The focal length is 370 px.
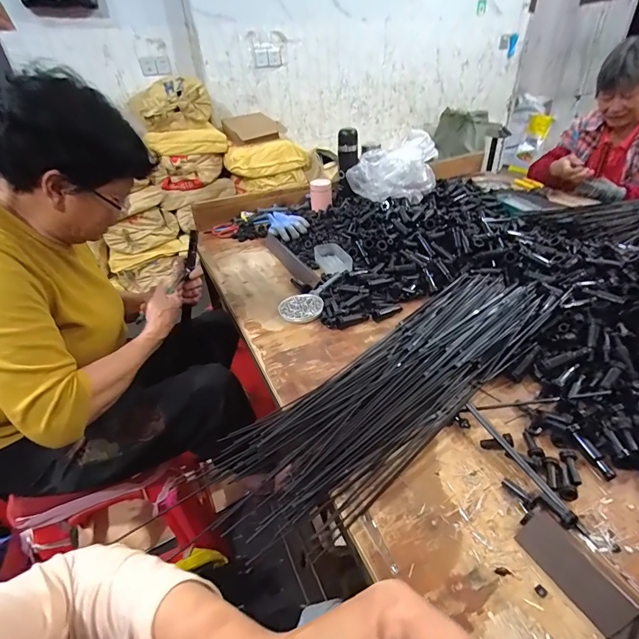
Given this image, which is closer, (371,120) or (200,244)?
(200,244)

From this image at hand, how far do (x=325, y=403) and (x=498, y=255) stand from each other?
1.637 ft

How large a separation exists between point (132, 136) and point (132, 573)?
62.6 centimetres

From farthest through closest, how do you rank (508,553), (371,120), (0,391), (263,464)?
(371,120) → (0,391) → (263,464) → (508,553)

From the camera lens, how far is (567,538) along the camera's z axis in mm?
361

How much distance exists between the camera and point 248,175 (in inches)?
79.09

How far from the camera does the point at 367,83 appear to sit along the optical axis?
8.038 feet

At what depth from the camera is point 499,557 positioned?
0.372 m

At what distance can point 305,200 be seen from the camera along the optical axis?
1172mm

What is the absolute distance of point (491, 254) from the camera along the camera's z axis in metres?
0.773

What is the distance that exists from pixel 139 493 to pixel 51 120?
0.752m

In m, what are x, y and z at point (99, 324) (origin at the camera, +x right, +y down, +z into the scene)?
(-0.419, 0.009, 0.711)

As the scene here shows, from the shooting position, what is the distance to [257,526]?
0.413m

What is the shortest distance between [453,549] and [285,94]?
2.570 meters

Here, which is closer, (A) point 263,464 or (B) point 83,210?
(A) point 263,464

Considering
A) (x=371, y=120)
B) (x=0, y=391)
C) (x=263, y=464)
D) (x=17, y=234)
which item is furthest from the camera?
(x=371, y=120)

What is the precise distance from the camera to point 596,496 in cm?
41.3

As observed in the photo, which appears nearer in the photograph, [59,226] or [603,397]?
[603,397]

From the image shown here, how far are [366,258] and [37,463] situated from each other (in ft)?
2.458

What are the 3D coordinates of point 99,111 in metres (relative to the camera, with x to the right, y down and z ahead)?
(-0.360, -0.340, 0.609)

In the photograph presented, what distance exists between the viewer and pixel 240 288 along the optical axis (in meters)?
0.833

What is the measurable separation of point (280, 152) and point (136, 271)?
3.446 feet

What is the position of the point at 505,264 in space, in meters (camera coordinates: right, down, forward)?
(0.372, -0.110, 0.745)
